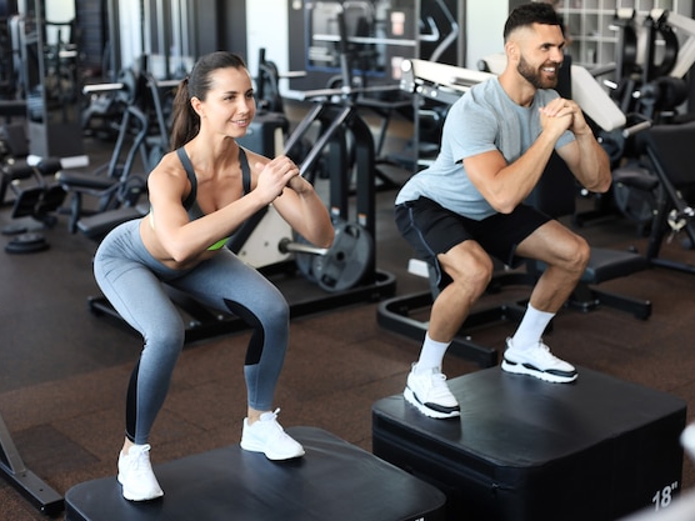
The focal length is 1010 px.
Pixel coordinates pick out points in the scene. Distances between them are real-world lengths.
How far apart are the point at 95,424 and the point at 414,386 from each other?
1203 millimetres

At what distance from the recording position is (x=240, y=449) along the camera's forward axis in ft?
8.23

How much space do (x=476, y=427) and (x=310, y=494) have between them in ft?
1.69

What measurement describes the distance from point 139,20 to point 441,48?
7720mm

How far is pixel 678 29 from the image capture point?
6.02 m

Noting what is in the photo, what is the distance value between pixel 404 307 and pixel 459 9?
5.42 ft

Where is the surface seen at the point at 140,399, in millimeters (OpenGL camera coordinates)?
(-456, -306, -2235)

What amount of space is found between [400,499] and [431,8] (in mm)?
3676

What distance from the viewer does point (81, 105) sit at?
30.8 ft

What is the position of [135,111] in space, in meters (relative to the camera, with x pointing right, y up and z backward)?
(-1.52, 1.06, -7.26)

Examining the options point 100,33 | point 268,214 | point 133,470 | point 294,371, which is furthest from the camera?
point 100,33

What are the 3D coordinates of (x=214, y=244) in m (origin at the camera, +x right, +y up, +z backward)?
(-0.29, 0.04, -2.24)

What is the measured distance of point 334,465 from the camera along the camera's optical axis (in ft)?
7.89

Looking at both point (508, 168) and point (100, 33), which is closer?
point (508, 168)

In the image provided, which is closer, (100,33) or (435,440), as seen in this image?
(435,440)

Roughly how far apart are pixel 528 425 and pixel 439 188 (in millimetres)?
785

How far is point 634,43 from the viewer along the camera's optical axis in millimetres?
5946

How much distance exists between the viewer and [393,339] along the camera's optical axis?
4.22 metres

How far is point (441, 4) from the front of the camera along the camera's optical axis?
5.32 metres

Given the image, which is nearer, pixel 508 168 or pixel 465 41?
pixel 508 168

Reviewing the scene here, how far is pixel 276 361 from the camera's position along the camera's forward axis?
7.79ft

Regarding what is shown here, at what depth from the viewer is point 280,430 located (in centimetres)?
245

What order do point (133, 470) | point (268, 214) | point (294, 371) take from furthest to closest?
point (268, 214) → point (294, 371) → point (133, 470)
